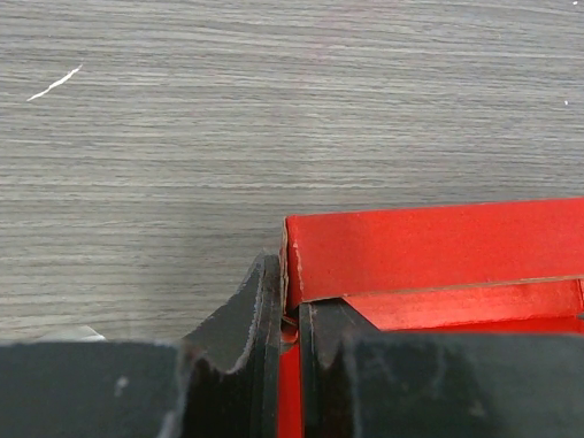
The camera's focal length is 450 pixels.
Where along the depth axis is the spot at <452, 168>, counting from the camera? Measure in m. 0.203
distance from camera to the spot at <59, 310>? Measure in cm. 17.3
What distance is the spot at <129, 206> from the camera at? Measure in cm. 18.3
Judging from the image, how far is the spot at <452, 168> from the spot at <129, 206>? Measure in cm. 14.1
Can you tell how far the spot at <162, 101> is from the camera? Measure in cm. 19.3
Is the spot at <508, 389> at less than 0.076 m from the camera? Yes
